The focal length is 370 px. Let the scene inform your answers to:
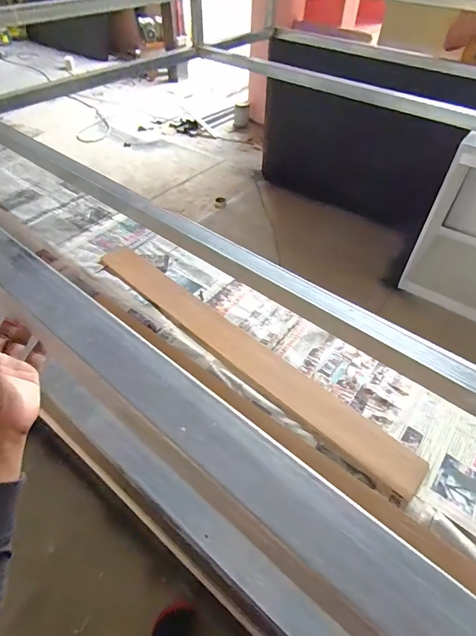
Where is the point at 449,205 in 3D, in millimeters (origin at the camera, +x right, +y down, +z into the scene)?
(1156, -615, 2035)

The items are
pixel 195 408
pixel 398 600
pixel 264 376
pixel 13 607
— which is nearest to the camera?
pixel 398 600

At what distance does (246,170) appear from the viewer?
2.705m

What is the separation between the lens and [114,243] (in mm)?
1009

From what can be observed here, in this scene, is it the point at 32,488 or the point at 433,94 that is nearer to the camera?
the point at 32,488

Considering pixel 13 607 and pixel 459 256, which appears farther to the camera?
pixel 459 256

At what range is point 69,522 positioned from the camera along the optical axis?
4.193 feet

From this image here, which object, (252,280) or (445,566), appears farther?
(252,280)

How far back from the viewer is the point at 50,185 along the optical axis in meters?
1.173

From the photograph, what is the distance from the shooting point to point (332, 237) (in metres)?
2.244

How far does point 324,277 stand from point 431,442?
169.0 cm

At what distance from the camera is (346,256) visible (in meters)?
2.192

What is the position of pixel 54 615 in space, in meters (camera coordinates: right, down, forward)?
(-0.545, 0.884, 1.105)

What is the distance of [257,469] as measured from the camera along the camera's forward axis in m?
0.242

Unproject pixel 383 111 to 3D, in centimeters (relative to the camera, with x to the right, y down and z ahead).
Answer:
(72.0, -102.2, 183.9)

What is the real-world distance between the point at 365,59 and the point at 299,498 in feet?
8.777

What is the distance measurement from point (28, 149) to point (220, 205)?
1.419 meters

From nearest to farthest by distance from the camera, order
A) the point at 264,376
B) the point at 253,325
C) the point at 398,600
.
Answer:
1. the point at 398,600
2. the point at 264,376
3. the point at 253,325

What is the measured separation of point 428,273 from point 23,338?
204.9cm

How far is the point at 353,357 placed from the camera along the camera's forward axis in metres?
0.787

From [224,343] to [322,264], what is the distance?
1.641 metres

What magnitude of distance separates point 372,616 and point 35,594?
1.313 metres

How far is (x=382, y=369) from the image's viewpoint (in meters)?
0.770
